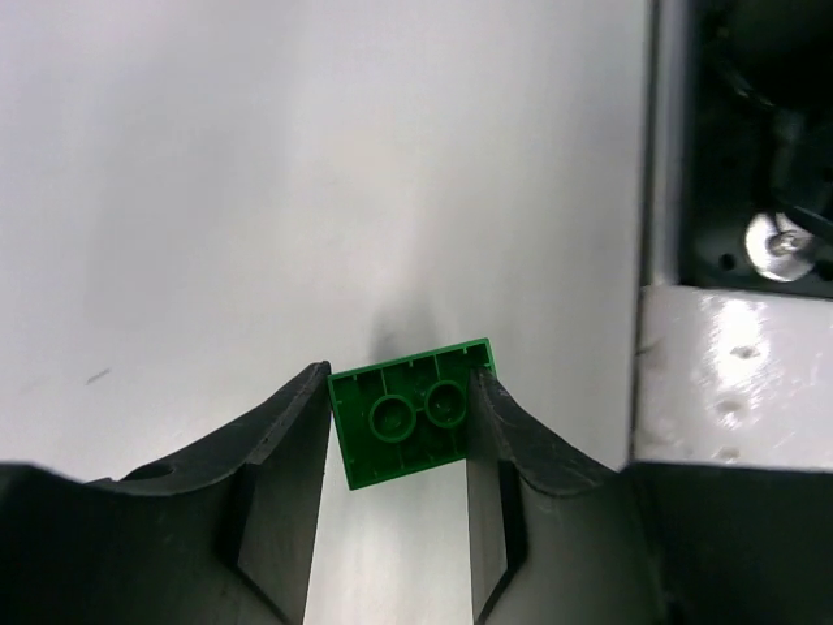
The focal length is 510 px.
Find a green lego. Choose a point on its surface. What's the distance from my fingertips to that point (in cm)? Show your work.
Where the fingertips would meet: at (392, 378), depth: about 14.9 cm
Green lego: at (400, 409), depth: about 13.7 cm
Forward = object depth - fingertip depth = 13.7 - 14.9 = -1.2 cm
Right of the fingertips: about 0.2 cm
Down from the fingertips: about 0.7 cm
Straight-line distance = sqrt(forward^2 + right^2 + down^2) = sqrt((-1.2)^2 + 0.2^2 + 0.7^2) = 1.4 cm
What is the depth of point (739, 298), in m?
0.195
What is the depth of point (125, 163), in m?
0.191
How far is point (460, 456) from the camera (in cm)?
13.6
